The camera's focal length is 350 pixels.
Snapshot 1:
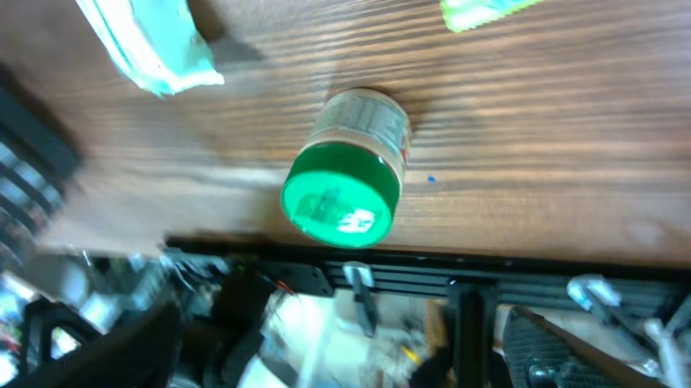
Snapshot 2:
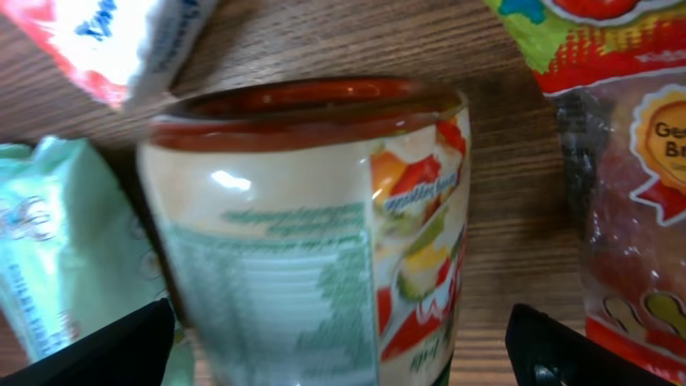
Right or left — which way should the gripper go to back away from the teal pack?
right
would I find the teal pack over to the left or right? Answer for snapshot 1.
right
